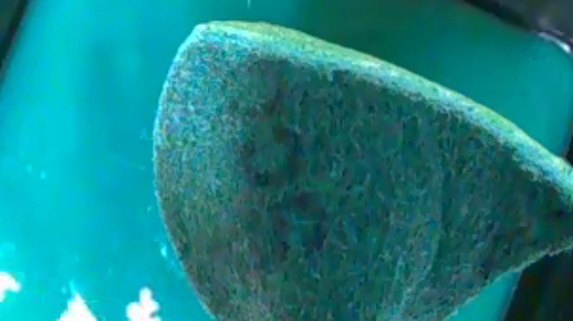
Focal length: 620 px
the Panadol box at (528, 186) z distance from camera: Panadol box not found
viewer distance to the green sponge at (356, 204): 84 mm
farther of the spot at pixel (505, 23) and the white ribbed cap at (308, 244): No white ribbed cap visible
